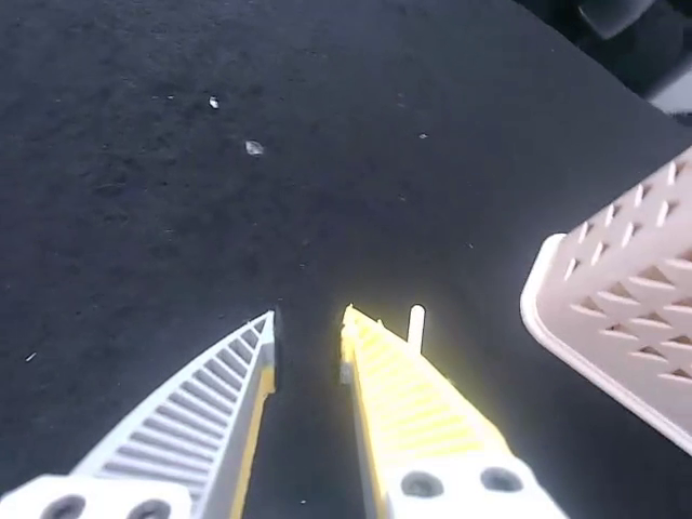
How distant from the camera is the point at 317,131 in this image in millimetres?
247

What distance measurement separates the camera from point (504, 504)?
0.232 feet

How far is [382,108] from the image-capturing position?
0.881ft

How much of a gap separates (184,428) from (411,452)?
0.135ft

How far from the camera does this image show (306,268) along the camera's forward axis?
211mm

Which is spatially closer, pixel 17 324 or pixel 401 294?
pixel 17 324

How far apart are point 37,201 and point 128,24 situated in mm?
106

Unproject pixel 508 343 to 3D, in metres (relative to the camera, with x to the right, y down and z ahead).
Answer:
(0.080, 0.042, 0.226)

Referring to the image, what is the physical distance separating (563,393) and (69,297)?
0.21 meters

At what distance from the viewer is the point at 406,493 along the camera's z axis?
0.08 meters

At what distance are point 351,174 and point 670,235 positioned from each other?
0.13 meters

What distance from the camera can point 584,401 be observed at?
22.6 centimetres

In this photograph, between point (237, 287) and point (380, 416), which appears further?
point (237, 287)

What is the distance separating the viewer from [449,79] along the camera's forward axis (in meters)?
0.30

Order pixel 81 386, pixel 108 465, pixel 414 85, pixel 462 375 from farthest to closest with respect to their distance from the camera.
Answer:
pixel 414 85 > pixel 462 375 > pixel 81 386 > pixel 108 465

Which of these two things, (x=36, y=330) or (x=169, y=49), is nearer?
(x=36, y=330)

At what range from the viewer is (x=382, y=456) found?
8.5 cm

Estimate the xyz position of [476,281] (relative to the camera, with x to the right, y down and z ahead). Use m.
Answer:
(0.069, 0.014, 0.236)

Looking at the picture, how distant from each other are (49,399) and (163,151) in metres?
0.11

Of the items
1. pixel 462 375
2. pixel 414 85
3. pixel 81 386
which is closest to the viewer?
pixel 81 386

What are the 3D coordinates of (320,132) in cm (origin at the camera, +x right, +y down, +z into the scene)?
(-0.6, -6.0, 24.7)

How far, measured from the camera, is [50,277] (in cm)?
17.8

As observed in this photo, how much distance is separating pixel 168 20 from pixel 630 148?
0.956 ft
